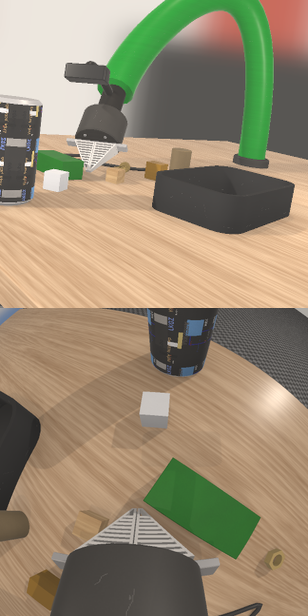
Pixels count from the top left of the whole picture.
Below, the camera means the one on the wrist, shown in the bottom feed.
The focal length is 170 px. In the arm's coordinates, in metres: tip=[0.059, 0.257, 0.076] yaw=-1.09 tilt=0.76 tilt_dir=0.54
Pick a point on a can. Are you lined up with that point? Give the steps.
Can: pixel (180, 339)
Spot straight below the gripper: (139, 509)
Gap right in the picture ≈ 0.039 m
Gap up in the picture ≈ 0.140 m
Picture right, in the arm's axes = (cos(yaw), sin(yaw)) = (cos(-1.09), sin(-1.09)) = (0.462, -0.887)
Picture up, in the arm's axes = (-sin(yaw), cos(yaw)) = (0.887, 0.462)
Move = gap right × picture right + gap up × picture up = 0.039 × (0.462, -0.887) + 0.140 × (0.887, 0.462) = (0.142, 0.030) m
Goal = tip + move = (0.059, 0.257) + (0.142, 0.030) = (0.201, 0.287) m
Distance to move = √(0.142² + 0.030²) = 0.145 m
Lined up (within 0.02 m)? 0.145 ≥ 0.02, so no
